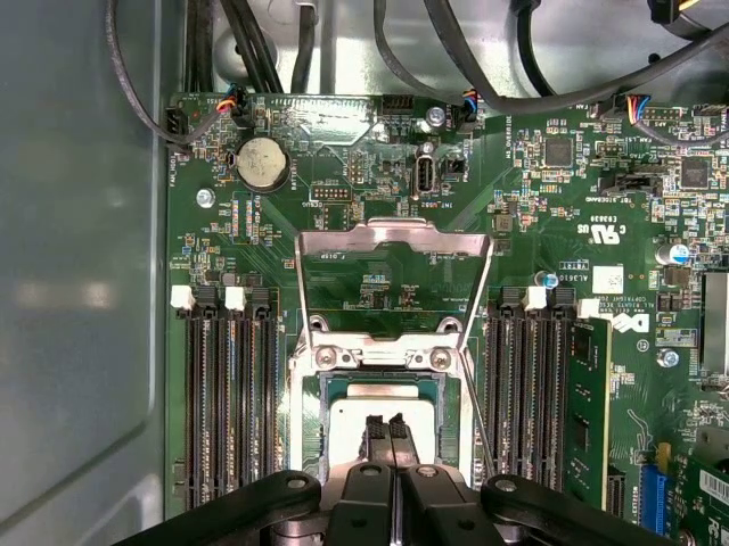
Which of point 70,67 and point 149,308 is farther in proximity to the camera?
point 149,308

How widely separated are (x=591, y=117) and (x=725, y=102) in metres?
0.069

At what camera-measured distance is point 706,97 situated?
201 mm

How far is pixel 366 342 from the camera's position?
0.596ft

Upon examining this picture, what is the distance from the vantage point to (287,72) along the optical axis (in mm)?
202

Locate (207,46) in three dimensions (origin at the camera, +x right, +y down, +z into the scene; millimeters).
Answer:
(-69, -106, 200)

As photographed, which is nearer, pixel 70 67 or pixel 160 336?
pixel 70 67

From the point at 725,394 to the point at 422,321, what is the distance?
0.133 metres

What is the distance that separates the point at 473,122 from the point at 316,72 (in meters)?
0.076

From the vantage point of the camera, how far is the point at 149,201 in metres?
0.178

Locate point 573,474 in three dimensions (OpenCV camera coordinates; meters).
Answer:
(0.084, 0.077, 0.178)

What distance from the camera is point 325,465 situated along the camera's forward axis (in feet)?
0.609

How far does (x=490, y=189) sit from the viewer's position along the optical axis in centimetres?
18.8

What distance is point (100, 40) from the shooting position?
0.462 ft

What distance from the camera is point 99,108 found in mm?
141

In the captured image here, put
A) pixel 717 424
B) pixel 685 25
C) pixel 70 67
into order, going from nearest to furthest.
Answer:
1. pixel 70 67
2. pixel 685 25
3. pixel 717 424

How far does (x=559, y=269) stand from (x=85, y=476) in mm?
188

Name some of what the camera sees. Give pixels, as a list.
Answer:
- cpu cover (394, 236)
